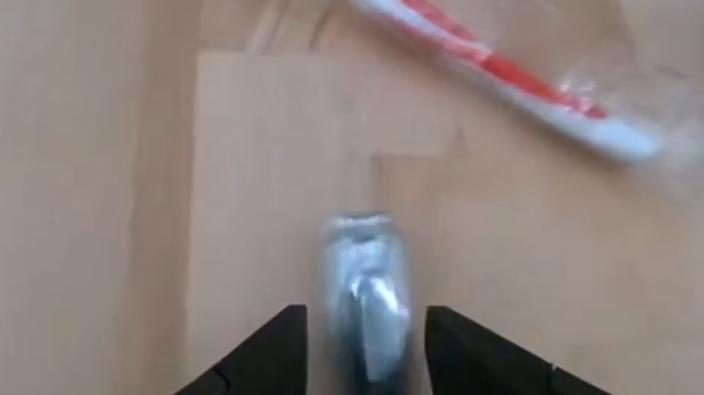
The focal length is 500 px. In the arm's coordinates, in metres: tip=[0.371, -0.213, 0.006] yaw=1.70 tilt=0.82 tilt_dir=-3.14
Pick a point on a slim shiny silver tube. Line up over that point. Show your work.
Slim shiny silver tube: pixel (363, 326)
Going straight down, the gripper lands at: (369, 332)
Offset right in the picture ≈ -0.002 m
Offset up in the picture ≈ 0.001 m
Picture right, in the arm's axes = (cos(yaw), sin(yaw)) = (cos(1.70), sin(1.70)) = (-0.129, 0.992)
Picture up, in the arm's axes = (-sin(yaw), cos(yaw)) = (-0.992, -0.129)
Move = offset right · picture right + offset up · picture up = -0.002 · (-0.129, 0.992) + 0.001 · (-0.992, -0.129) = (-0.001, -0.002) m
New position = tip + move = (0.371, -0.213) + (-0.001, -0.002) = (0.370, -0.215) m
Distance to move = √((-0.001)² + (-0.002)²) = 0.002 m
Already lined up (within 0.02 m)? 0.002 < 0.02, so yes
